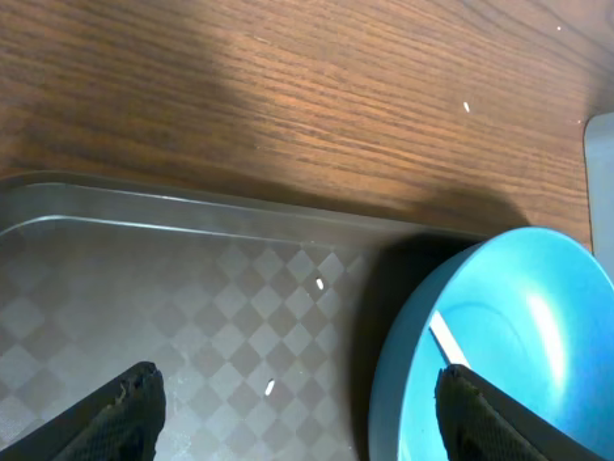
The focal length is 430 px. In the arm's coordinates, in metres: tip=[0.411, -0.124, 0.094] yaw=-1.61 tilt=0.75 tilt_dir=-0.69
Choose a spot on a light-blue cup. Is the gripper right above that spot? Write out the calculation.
Light-blue cup: pixel (521, 294)
Going straight down, the gripper lands at: (180, 338)
Offset right in the picture ≈ 0.212 m
Offset up in the picture ≈ 0.020 m
Picture right, in the arm's axes = (cos(yaw), sin(yaw)) = (cos(-1.61), sin(-1.61)) = (-0.039, -0.999)
Picture up, in the arm's axes = (-sin(yaw), cos(yaw)) = (0.999, -0.039)
Move = offset right × picture right + offset up × picture up = 0.212 × (-0.039, -0.999) + 0.020 × (0.999, -0.039) = (0.012, -0.213) m
New position = tip + move = (0.411, -0.124) + (0.012, -0.213) = (0.423, -0.337) m
Distance to move = √(0.012² + (-0.213)²) = 0.213 m
Lined up (within 0.02 m)? 0.213 ≥ 0.02, so no
